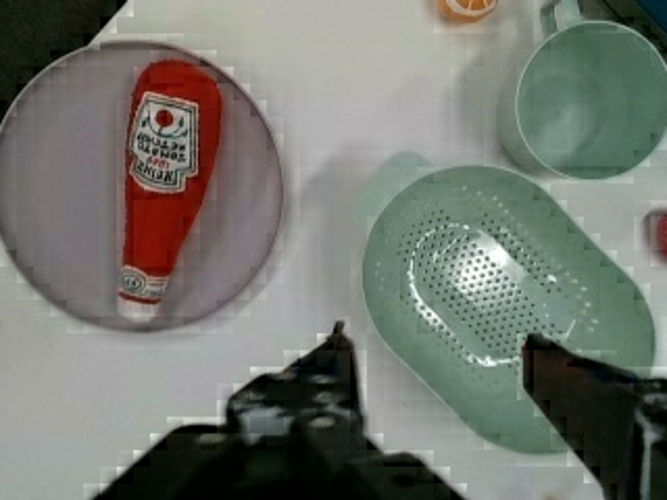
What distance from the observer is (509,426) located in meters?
0.534

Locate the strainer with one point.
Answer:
(503,298)

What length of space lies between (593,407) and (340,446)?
72 mm

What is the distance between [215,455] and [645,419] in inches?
3.17

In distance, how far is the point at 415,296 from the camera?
56.3cm

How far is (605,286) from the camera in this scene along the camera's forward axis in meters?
0.532

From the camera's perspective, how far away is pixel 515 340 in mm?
565

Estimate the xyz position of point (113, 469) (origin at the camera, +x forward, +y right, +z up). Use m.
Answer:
(0.573, -0.196, -0.196)

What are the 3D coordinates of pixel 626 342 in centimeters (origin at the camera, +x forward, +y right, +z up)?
(52.5, 23.5, -7.4)

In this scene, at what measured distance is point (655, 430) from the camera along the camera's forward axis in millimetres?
121

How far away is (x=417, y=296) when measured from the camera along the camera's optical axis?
1.850 feet

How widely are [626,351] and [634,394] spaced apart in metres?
0.436

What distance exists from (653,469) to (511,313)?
454 millimetres

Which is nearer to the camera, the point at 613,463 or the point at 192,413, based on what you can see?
the point at 613,463

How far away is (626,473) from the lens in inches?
5.11

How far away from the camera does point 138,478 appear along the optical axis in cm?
9.3

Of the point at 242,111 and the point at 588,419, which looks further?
the point at 242,111
